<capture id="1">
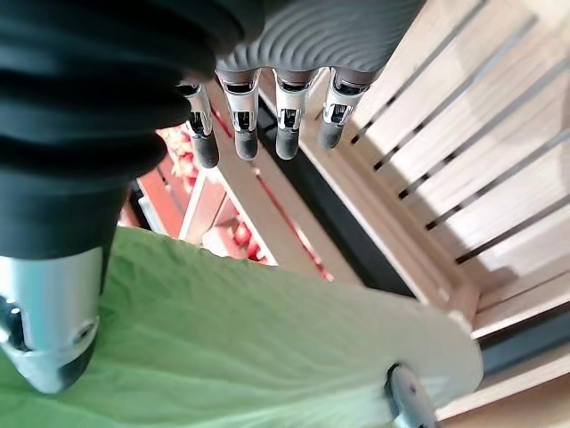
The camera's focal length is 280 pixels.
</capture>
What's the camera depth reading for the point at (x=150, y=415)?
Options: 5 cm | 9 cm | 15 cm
9 cm
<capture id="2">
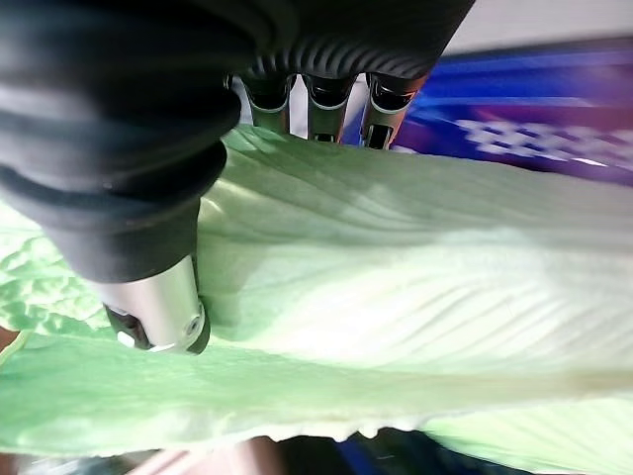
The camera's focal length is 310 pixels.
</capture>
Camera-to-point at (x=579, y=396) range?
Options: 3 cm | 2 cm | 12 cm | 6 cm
12 cm
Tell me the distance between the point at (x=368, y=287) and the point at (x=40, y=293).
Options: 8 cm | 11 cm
11 cm
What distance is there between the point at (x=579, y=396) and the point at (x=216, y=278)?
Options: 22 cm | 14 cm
14 cm
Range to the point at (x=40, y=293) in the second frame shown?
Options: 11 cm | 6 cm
11 cm
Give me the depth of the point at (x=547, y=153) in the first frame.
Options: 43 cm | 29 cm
43 cm
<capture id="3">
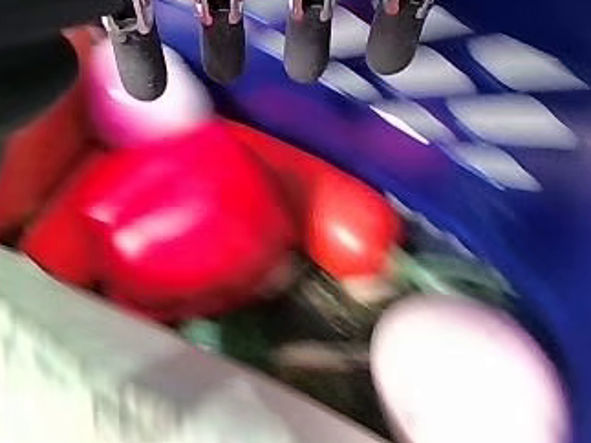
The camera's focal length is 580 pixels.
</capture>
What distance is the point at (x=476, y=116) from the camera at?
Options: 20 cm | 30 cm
20 cm
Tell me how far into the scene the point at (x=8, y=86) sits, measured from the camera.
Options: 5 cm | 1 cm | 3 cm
5 cm
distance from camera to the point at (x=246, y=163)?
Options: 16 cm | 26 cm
26 cm
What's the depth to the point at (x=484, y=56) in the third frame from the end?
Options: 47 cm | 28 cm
47 cm
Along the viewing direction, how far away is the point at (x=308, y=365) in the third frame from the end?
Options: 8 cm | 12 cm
12 cm
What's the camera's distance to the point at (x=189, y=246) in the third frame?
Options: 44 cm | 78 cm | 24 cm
24 cm
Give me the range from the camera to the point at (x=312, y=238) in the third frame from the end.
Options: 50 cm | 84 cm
50 cm
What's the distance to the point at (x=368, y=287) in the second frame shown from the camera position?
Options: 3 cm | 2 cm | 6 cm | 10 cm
10 cm
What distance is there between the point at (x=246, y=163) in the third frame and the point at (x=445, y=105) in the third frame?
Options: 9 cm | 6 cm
9 cm
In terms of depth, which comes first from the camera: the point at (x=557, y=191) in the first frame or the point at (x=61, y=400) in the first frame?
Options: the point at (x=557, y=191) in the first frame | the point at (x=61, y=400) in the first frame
the point at (x=61, y=400) in the first frame
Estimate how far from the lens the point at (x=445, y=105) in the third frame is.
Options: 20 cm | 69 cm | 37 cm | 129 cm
20 cm
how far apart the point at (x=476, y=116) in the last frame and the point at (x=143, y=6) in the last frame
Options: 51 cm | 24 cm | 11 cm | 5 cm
11 cm
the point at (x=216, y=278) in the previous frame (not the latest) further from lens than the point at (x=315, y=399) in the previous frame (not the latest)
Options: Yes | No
No
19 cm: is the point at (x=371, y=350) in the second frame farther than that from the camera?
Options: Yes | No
No
